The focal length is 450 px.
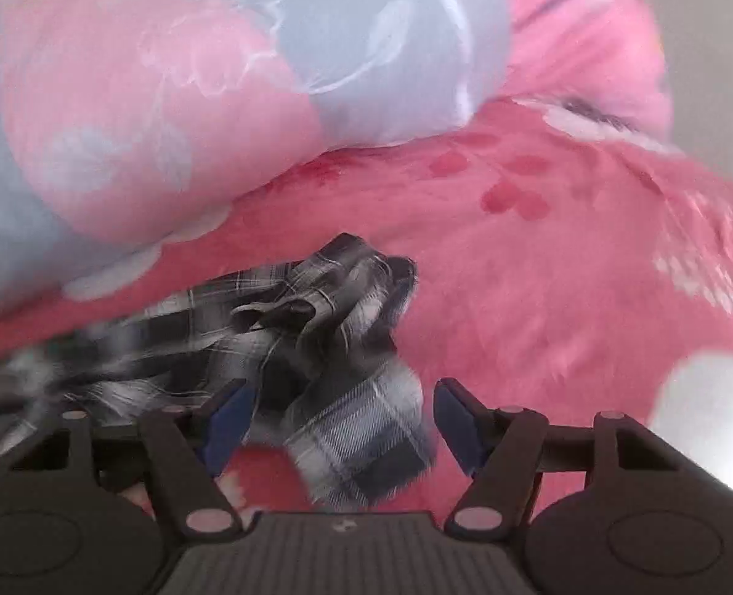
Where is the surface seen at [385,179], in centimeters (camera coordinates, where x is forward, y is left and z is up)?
(37.5, -1.6, 9.8)

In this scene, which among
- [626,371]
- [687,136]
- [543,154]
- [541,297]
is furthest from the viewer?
[687,136]

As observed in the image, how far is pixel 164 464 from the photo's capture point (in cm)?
7.2

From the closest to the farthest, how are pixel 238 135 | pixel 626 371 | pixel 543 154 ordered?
pixel 626 371, pixel 238 135, pixel 543 154

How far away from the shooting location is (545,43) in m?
0.42

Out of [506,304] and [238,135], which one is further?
[238,135]

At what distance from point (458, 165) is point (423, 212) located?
0.09m

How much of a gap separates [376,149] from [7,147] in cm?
32.0

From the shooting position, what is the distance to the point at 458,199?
0.34 meters

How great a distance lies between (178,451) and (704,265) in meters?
0.30

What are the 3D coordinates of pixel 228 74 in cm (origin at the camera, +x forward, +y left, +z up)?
(25.6, 8.6, 14.0)

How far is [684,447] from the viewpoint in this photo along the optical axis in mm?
156

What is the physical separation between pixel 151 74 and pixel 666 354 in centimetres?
32.9

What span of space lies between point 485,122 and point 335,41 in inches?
9.10

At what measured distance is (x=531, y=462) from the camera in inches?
3.06

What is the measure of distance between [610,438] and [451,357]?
132 mm

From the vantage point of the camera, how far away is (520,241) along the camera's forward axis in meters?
0.28

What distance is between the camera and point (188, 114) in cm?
25.7

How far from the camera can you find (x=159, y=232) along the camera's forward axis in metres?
0.32

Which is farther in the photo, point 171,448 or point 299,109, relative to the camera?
point 299,109

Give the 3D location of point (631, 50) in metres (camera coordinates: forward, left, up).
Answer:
(0.432, -0.326, 0.293)

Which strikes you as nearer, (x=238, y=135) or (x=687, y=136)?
(x=238, y=135)

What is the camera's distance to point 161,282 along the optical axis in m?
0.30
